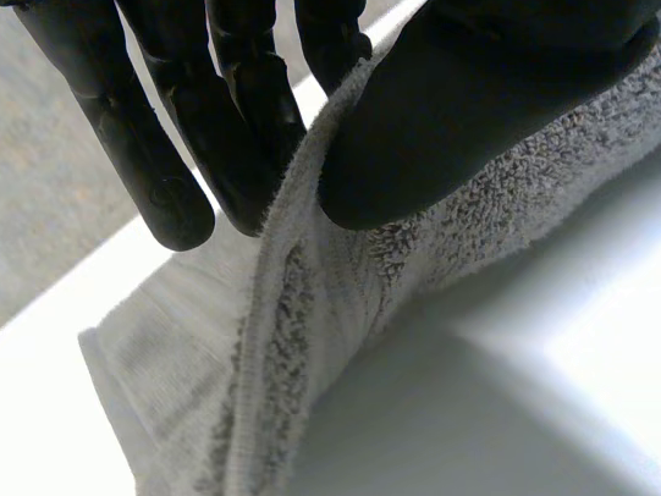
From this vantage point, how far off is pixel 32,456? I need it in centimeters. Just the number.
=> 37.9
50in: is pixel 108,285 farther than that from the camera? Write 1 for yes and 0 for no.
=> 0
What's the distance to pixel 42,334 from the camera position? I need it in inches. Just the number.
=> 21.1
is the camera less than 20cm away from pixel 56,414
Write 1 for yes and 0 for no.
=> 0
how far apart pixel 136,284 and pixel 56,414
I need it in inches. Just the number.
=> 6.0
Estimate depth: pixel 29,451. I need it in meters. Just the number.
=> 0.387
